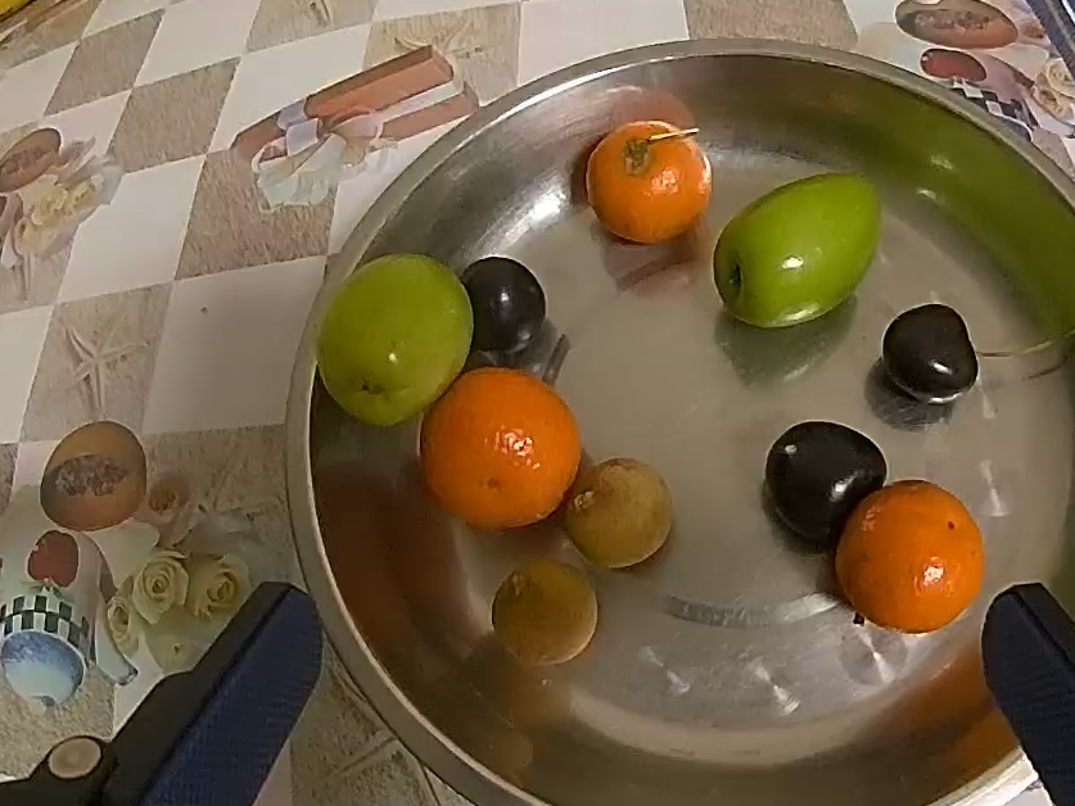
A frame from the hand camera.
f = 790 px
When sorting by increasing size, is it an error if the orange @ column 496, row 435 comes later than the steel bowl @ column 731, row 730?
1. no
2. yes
2. yes
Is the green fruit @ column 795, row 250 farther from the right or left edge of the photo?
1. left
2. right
1. left
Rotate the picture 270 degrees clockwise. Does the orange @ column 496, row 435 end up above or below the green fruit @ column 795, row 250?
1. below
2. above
1. below
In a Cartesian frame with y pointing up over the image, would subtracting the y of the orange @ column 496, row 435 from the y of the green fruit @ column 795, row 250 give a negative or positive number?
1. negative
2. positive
2. positive
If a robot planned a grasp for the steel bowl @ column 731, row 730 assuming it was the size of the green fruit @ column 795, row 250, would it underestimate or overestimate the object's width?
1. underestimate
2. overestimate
1. underestimate
